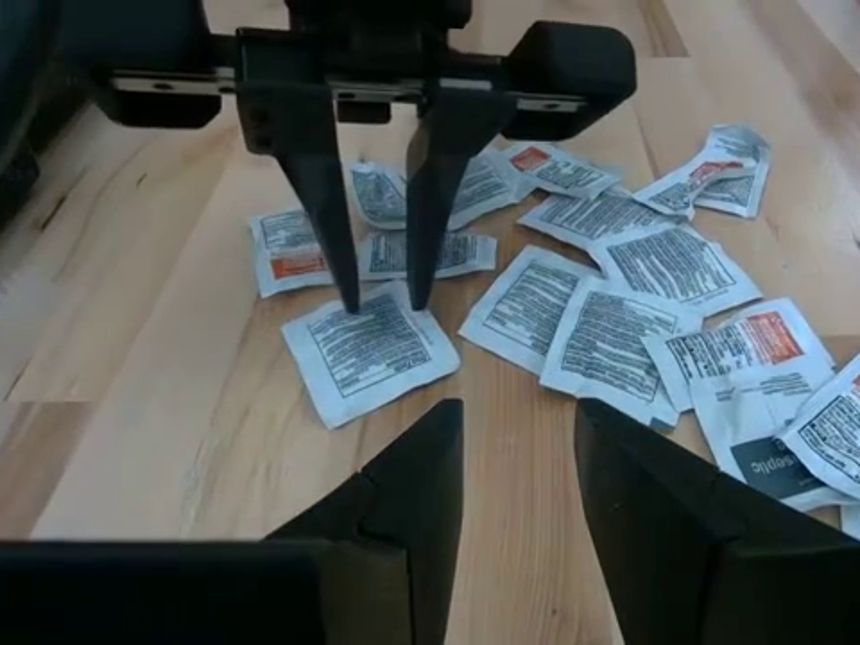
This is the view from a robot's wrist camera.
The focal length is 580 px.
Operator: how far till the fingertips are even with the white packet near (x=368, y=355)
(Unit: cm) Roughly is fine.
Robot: Moving straight along its axis, the tool tip reaches the level of the white packet near (x=368, y=355) after 10 cm.
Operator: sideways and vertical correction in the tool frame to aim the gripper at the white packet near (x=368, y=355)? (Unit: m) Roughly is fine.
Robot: Aligning the claw with the white packet near (x=368, y=355) in the gripper's frame takes 0.05 m to the left and 0.03 m down.
